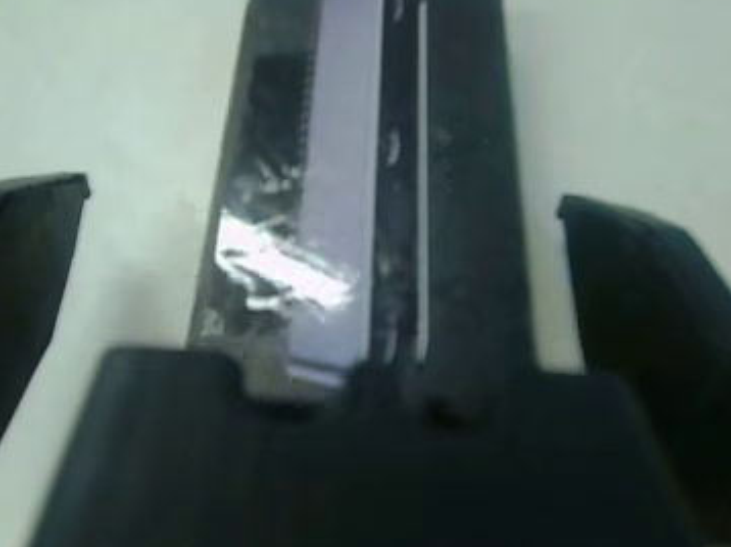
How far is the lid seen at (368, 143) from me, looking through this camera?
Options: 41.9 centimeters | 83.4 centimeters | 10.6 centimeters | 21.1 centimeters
10.6 centimeters
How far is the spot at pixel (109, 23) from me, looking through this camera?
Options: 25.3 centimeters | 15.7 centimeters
15.7 centimeters
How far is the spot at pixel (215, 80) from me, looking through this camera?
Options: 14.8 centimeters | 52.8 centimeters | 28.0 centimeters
14.8 centimeters
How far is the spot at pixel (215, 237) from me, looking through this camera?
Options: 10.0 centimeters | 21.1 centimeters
10.0 centimeters
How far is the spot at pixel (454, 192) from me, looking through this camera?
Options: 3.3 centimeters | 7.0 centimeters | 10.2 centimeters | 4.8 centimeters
10.2 centimeters
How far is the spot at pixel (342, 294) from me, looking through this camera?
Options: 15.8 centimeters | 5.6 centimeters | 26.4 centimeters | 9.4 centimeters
9.4 centimeters
